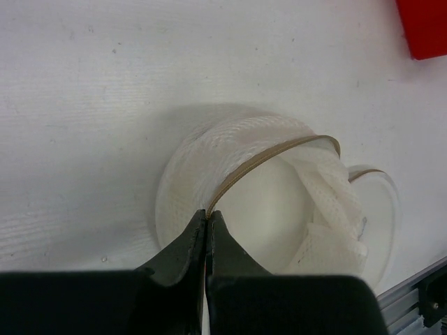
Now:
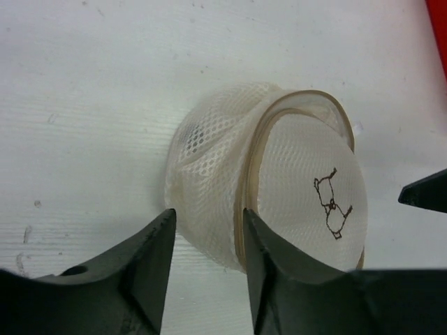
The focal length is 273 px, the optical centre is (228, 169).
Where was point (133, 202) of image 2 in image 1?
[60, 232]
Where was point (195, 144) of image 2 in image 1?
moved
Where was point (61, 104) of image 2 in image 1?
out of view
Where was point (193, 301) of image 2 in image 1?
hidden
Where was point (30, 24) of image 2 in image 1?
out of view
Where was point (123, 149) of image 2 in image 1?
[28, 172]
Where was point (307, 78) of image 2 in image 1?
[249, 39]
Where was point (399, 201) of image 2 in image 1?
moved
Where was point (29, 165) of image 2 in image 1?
out of view
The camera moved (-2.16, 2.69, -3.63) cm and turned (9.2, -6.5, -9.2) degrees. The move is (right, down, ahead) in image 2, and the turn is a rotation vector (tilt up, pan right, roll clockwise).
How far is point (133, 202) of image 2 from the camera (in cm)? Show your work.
Match in image 1: (60, 232)
Lens distortion: small
Corrected for the turn = (60, 232) rotated by (-9.2, 6.5, 9.2) degrees = (83, 249)
Disparity in x = 83 - 133 = -50 px
Pixels from centre = 83 - 228 = -145 px
Depth = (focal length * move right - pixels from centre * move ahead) / disparity = (273 * (-2.16) - (-145) * (-3.63)) / (-50) = (-589.68 - 526.35) / (-50) = -1116.03 / (-50) = 22.3 cm
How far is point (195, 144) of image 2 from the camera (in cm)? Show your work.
Match in image 1: it moved, so can't triangulate
Depth by eye ≈ 19.5 cm
